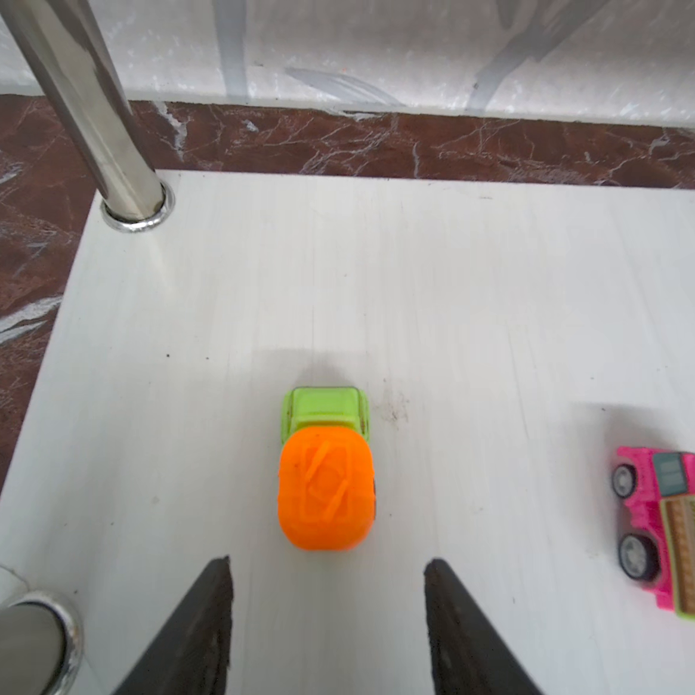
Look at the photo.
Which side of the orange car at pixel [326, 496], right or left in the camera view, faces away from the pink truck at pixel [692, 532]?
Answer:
left
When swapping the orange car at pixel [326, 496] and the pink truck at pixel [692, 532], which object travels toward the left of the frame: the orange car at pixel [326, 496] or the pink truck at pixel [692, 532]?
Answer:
the pink truck
